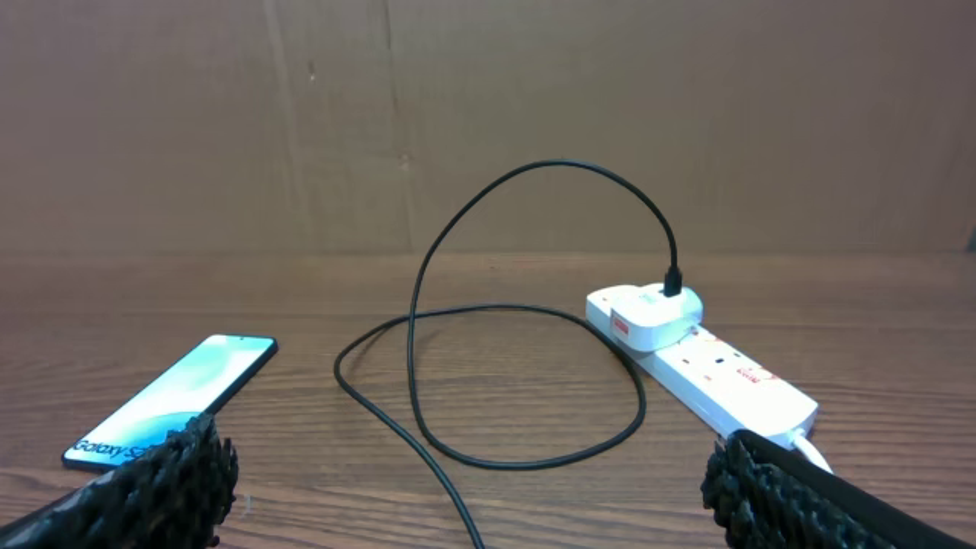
Prompt: How much farther forward along the gripper's pointing direction is the phone at (x=215, y=368) than the fingertips? Answer in a sentence.
Response: The phone at (x=215, y=368) is 28.0 centimetres ahead.

Prompt: In image terms, is the phone at (x=215, y=368) left of the end effector? (Y/N)
Response: Y

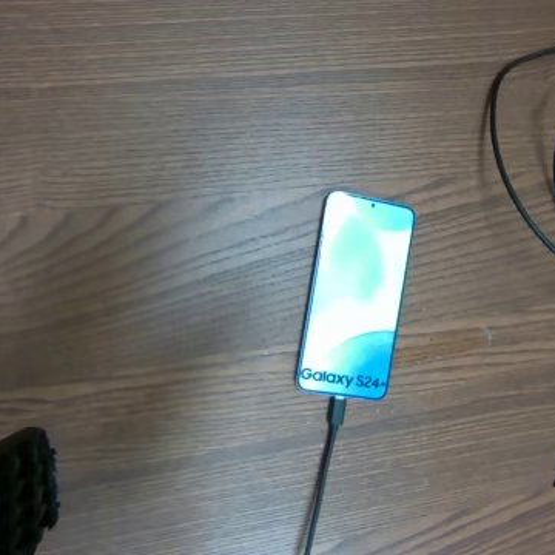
Prompt: How much farther forward along the gripper's pointing direction is the phone at (x=367, y=224) than the fingertips? Answer in a sentence.
Response: The phone at (x=367, y=224) is 30.6 centimetres ahead.

Prompt: In image terms, is the phone at (x=367, y=224) left of the end effector? (Y/N)
Response: N

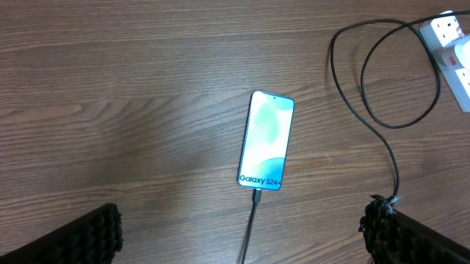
Prompt: How much farther forward along the gripper's pointing direction is the phone at (x=272, y=106) than the fingertips? Answer in a sentence.
Response: The phone at (x=272, y=106) is 30.5 centimetres ahead.

Prompt: In image terms, is the phone at (x=272, y=106) left of the end effector? (Y/N)
Response: N

